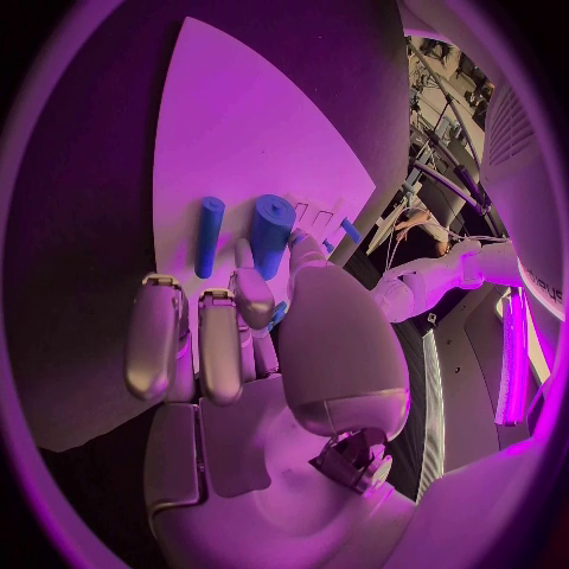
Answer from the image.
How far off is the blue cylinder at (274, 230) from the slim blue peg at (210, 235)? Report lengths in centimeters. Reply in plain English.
Straight-line distance, the slim blue peg at (210, 235) to the blue cylinder at (274, 230): 5 cm.
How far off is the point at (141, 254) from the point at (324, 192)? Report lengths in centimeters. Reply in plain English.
Straight-line distance, the point at (324, 192) to the point at (141, 254): 18 cm.
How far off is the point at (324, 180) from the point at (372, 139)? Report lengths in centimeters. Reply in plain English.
Straight-line distance, the point at (372, 139) to the point at (324, 180): 11 cm.
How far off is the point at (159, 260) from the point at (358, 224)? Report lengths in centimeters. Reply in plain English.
Straight-line distance, the point at (358, 224) to the point at (159, 260): 45 cm.
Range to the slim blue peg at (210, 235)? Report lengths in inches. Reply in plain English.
The slim blue peg at (210, 235) lies at roughly 4 in from the camera.
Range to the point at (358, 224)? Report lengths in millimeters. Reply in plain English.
The range from the camera to the point at (358, 224) is 403 mm.
